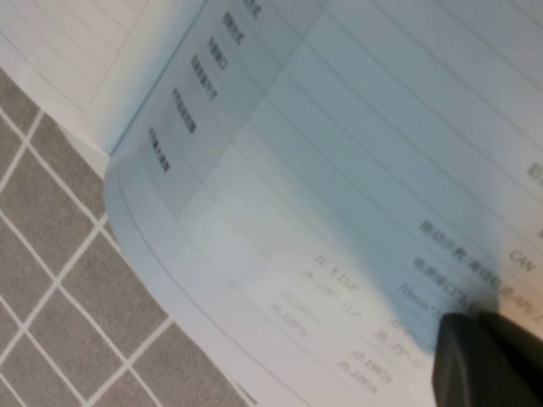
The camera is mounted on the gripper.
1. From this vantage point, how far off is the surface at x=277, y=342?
5.3 inches.
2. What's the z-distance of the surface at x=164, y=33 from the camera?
6.8 inches.
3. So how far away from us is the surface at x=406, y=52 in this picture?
4.4 inches.
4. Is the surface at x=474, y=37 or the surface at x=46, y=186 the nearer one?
The surface at x=474, y=37.
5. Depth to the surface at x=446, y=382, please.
4.2 inches.
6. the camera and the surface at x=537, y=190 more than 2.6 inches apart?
Yes.
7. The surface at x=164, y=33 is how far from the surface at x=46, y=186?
3.7 inches.
